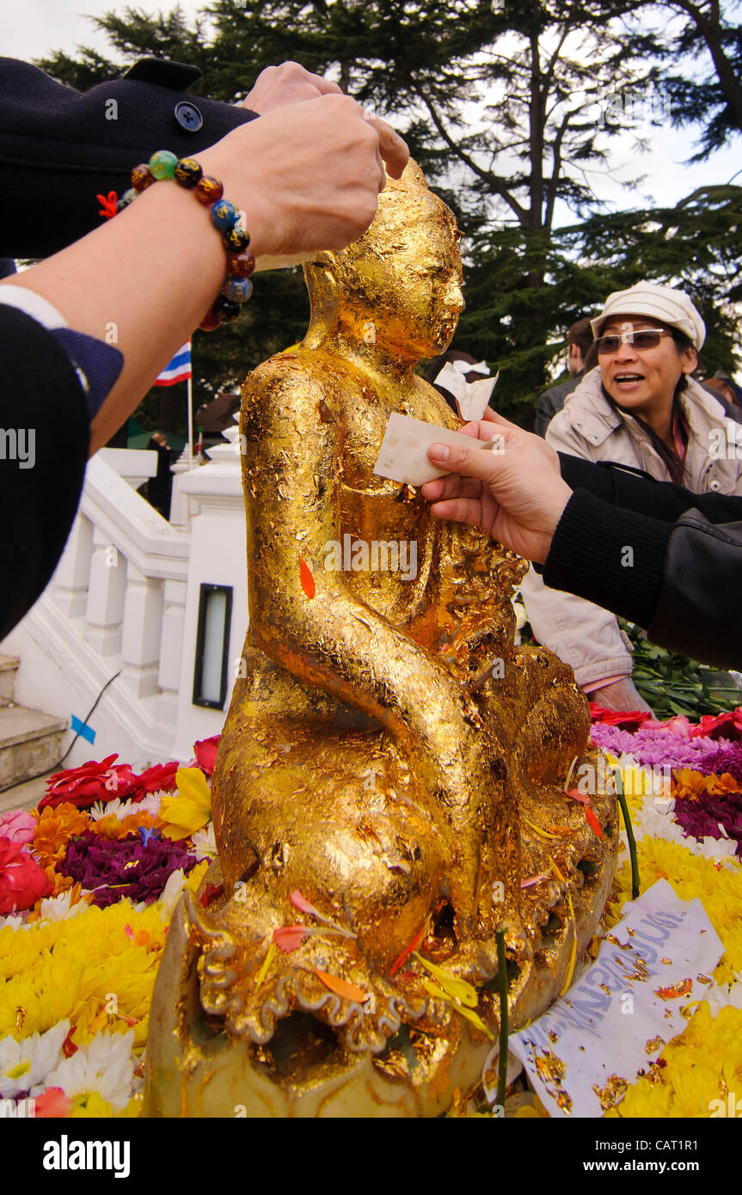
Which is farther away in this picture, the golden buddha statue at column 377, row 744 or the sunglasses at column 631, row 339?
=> the sunglasses
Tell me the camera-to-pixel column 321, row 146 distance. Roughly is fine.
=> about 582 mm
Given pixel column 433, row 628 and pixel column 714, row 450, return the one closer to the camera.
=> pixel column 433, row 628
